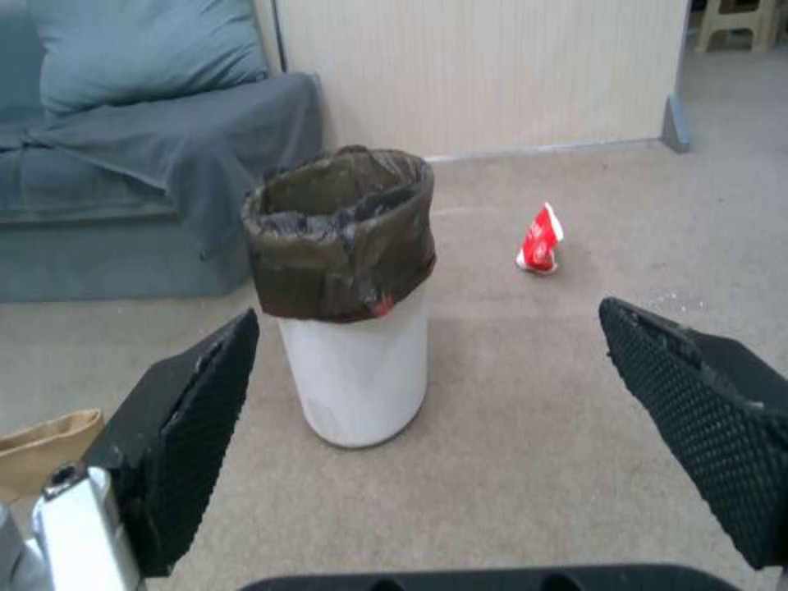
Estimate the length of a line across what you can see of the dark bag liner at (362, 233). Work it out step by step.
Actual span ~ 22.3 cm
Edge pixels: (247, 236), (430, 232)
Apparent span = sqrt((430 - 247)**2 + (236 - 232)**2) = 183 px
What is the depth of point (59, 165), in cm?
84.2
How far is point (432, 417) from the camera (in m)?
0.574
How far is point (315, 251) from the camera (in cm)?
43.3
